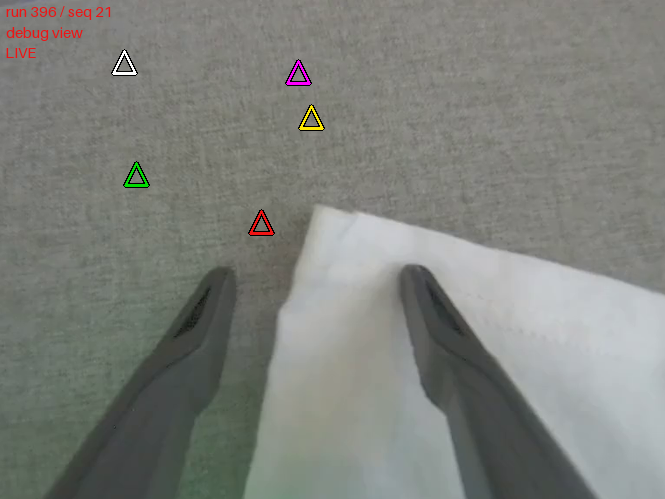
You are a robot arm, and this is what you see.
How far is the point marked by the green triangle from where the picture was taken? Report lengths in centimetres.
11.8
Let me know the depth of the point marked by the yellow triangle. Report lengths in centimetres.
12.6
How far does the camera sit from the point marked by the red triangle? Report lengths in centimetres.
11.9
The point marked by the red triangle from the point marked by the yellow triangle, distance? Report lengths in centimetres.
3.5
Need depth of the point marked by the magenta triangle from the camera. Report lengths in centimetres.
12.8
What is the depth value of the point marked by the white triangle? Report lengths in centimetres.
12.3
